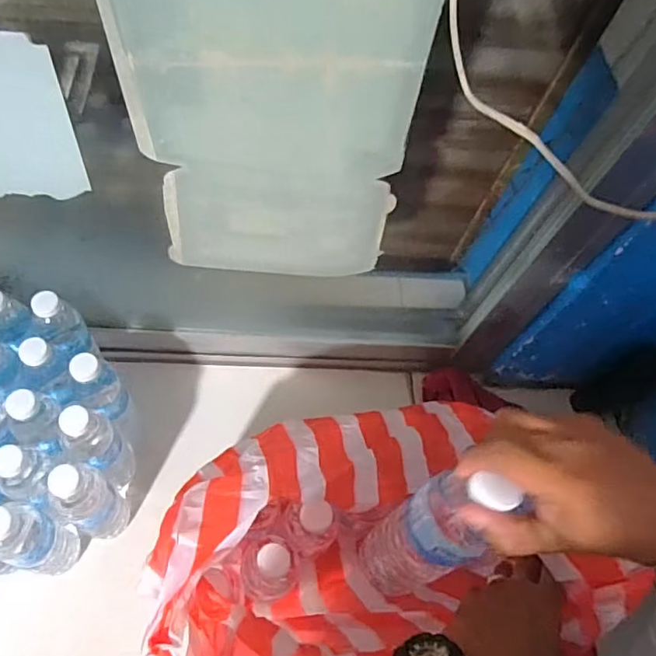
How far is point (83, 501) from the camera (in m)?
0.584
